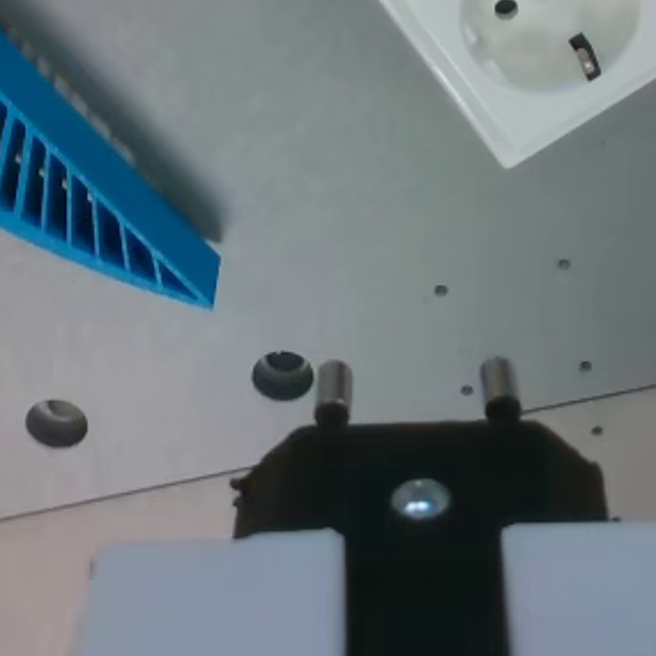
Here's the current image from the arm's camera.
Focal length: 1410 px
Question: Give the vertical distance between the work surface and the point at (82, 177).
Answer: 0.033 meters

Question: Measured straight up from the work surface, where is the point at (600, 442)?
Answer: 0.000 meters

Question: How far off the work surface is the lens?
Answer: 0.339 meters

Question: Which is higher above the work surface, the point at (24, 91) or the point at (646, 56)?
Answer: The point at (646, 56)

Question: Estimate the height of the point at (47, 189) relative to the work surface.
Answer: 0.027 meters

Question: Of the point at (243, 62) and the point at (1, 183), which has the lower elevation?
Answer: The point at (243, 62)

